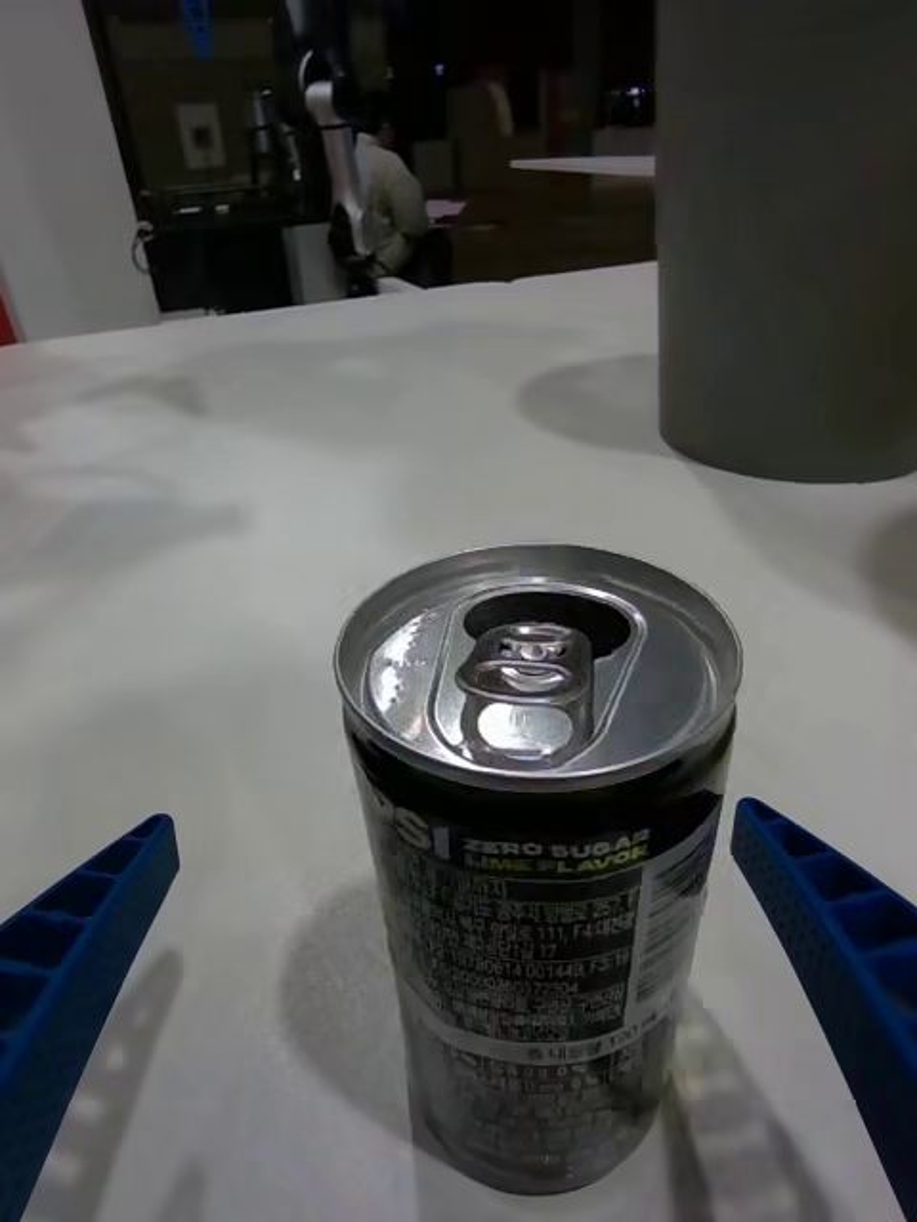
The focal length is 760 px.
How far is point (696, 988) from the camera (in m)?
0.157
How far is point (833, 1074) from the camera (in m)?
0.142
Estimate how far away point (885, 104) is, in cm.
28.5
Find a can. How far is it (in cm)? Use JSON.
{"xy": [543, 787], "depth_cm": 7.7}
